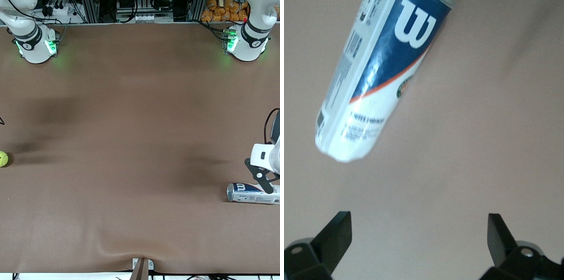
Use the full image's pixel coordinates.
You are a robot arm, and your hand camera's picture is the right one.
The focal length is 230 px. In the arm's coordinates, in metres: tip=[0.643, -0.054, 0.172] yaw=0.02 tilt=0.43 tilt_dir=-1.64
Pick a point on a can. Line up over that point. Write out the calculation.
Can: pixel (382, 70)
Where the gripper would land: (431, 119)
Gap right in the picture ~ -0.040 m
Gap up in the picture ~ 0.085 m
Picture right, in the arm's axes = (cos(yaw), sin(yaw)) = (cos(0.02), sin(0.02)) = (1.000, 0.020)
Picture up, in the arm's axes = (-sin(yaw), cos(yaw)) = (-0.020, 1.000)
Move = gap right * picture right + gap up * picture up = -0.040 * (1.000, 0.020) + 0.085 * (-0.020, 1.000) = (-0.042, 0.084) m
Goal = tip + move = (0.643, -0.054) + (-0.042, 0.084) = (0.601, 0.030) m
Length of the move = sqrt((-0.042)**2 + 0.084**2) = 0.094 m
Already lined up (within 0.02 m)? 0.094 >= 0.02, so no
